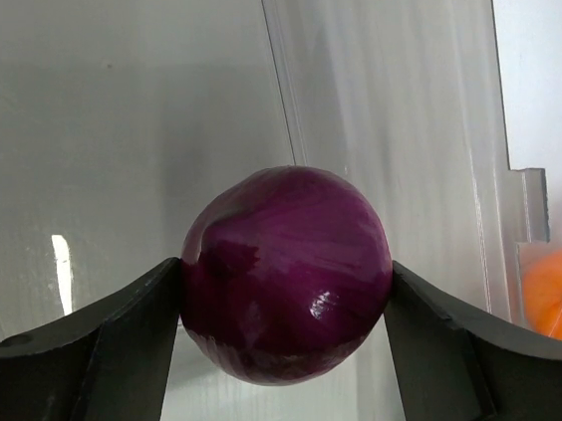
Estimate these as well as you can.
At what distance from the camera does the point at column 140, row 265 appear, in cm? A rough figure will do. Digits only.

21

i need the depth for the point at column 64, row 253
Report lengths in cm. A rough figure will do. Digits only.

20

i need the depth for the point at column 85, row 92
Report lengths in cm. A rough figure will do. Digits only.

20

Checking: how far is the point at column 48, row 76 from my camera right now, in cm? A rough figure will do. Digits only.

19

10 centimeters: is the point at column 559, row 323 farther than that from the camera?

Yep.

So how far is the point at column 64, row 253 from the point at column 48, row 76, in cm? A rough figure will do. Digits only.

9

